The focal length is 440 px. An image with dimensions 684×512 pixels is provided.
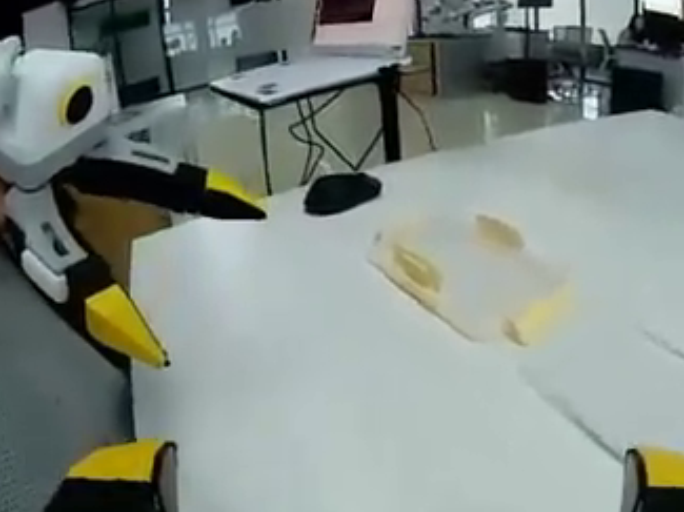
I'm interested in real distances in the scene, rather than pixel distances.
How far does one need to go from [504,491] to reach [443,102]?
4.88 metres

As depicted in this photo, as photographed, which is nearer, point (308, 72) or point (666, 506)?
point (666, 506)

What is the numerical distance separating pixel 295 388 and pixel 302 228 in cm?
24.7

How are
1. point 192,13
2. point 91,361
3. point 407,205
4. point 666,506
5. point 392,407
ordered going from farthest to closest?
point 192,13, point 407,205, point 91,361, point 392,407, point 666,506

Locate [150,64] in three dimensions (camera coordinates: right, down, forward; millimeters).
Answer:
(-2610, -2475, 5103)

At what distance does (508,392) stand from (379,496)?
4.17 inches

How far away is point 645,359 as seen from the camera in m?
0.25

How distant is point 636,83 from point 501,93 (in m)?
1.87

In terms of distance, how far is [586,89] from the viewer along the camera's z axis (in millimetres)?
4308

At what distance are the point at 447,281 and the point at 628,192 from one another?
30.9 cm

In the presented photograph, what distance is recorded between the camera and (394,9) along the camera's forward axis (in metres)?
0.63

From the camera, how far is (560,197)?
1.609 feet

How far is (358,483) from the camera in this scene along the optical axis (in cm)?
22.1

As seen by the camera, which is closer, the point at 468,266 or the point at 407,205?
the point at 468,266

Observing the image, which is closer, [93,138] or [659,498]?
[659,498]

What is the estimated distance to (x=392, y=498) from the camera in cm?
21.0

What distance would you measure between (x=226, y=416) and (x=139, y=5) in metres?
6.25

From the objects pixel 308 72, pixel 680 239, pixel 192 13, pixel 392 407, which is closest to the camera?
pixel 392 407

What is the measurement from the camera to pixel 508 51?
4.66m

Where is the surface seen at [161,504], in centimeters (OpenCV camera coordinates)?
(-4.1, 5.4, 8.1)

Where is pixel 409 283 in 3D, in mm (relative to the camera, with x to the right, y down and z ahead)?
(57, 23, 371)

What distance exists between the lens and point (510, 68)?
4.54 m

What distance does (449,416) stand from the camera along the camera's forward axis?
0.827 ft
